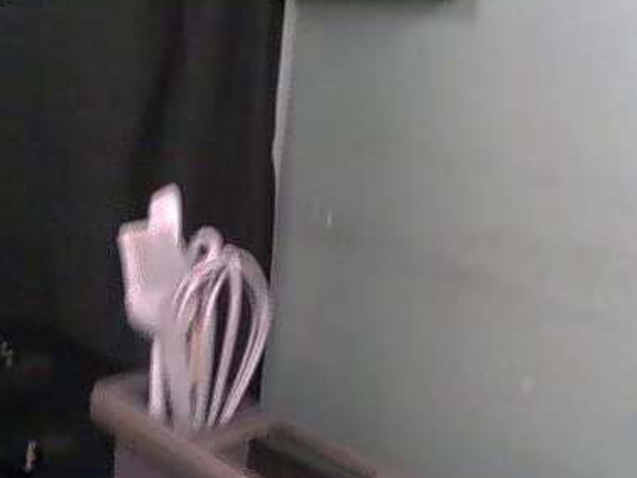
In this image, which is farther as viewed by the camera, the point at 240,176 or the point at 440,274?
the point at 240,176

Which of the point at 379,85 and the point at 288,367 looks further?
the point at 288,367

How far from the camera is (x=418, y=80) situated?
839 millimetres

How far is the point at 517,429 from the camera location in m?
0.782

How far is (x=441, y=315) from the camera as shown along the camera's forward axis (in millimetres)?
836

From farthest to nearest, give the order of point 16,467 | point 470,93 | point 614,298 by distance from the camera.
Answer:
point 470,93, point 614,298, point 16,467

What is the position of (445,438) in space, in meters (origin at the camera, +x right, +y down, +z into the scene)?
(0.165, 0.259, 0.842)

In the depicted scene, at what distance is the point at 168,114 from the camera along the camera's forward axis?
2.941 ft

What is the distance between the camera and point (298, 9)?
0.937 meters

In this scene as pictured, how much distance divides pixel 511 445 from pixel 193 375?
0.585 meters

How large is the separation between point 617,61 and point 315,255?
453 mm

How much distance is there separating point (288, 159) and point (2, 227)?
0.389 meters

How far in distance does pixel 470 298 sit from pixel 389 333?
0.130 m

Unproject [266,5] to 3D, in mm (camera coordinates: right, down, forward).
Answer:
(-69, -306, 913)

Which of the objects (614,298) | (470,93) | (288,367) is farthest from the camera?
(288,367)

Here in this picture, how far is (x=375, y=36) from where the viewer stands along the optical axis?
87.1cm

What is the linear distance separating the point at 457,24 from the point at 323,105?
0.211 meters

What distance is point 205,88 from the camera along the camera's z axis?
0.909 m

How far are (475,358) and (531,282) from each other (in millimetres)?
120

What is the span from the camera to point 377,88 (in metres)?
0.875

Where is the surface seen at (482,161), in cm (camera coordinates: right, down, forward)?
(19.2, -9.0, 79.3)

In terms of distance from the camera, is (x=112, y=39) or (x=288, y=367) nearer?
(x=112, y=39)

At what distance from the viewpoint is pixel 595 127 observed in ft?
2.340
